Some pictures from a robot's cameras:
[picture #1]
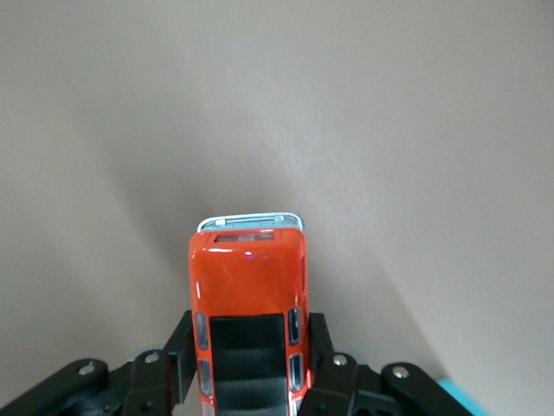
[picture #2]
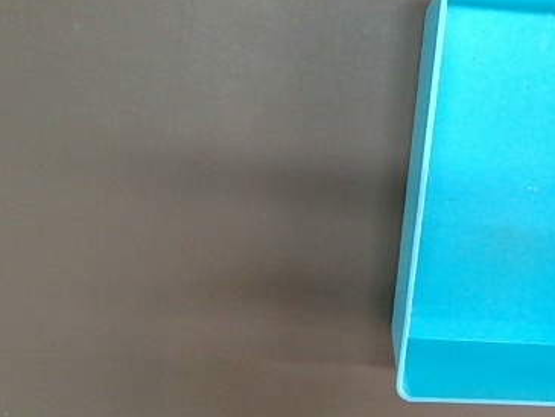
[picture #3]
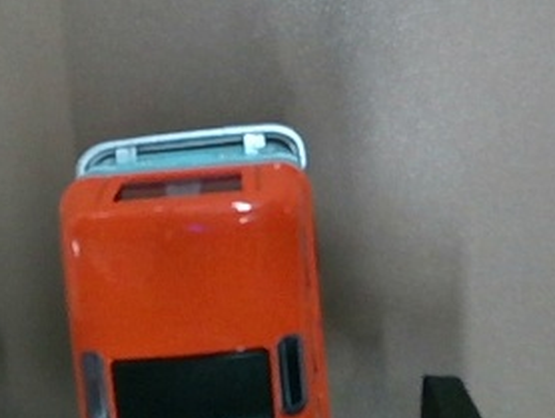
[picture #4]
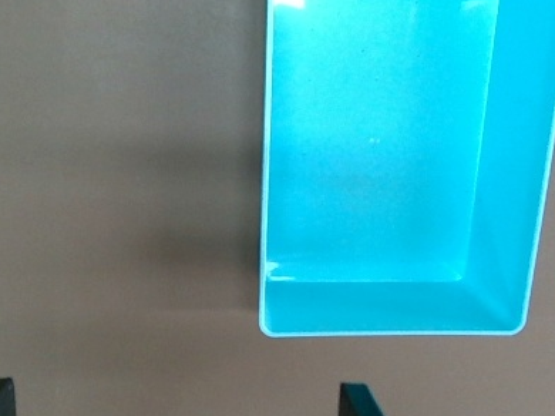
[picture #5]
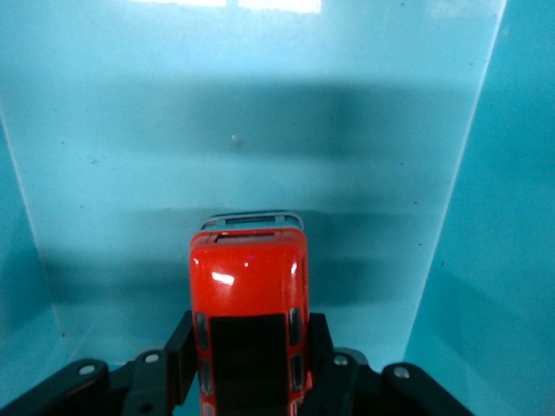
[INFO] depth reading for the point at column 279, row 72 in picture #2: 50.4 cm
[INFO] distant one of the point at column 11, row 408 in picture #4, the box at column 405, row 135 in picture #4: the box at column 405, row 135 in picture #4
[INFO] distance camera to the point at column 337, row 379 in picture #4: 62.5 cm
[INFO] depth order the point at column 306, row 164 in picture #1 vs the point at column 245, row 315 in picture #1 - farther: the point at column 306, row 164 in picture #1
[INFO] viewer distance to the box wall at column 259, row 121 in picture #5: 15.3 cm
